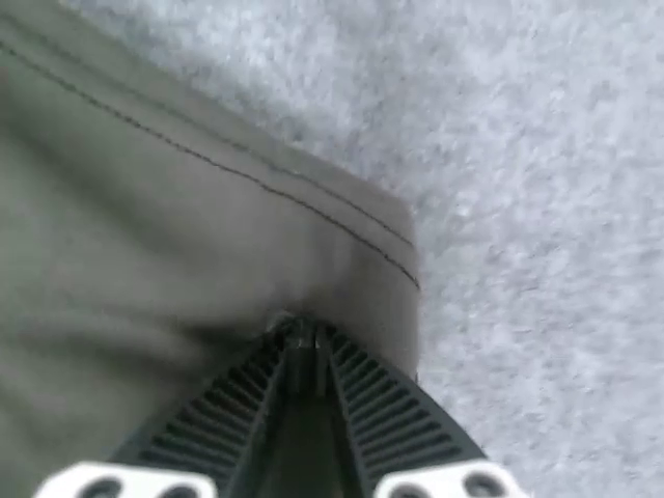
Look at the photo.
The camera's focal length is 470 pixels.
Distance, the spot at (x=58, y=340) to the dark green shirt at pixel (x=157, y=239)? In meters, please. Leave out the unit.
0.036

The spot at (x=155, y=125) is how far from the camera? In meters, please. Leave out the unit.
0.131

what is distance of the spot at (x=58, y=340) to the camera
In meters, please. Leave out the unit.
0.123

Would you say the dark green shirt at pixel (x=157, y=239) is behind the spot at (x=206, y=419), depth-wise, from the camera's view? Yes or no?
Yes.

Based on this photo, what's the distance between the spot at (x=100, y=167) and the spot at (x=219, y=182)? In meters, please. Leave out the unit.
0.031

